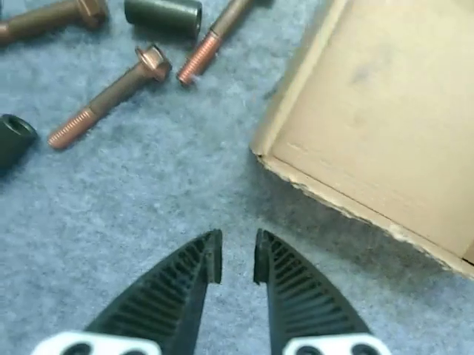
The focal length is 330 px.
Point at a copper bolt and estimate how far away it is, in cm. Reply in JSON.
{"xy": [153, 66], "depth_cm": 16.1}
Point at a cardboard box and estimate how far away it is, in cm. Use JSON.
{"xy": [367, 125], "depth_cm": 18.4}
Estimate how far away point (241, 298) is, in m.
0.197
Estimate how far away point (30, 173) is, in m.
0.179
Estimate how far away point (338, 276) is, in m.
0.199
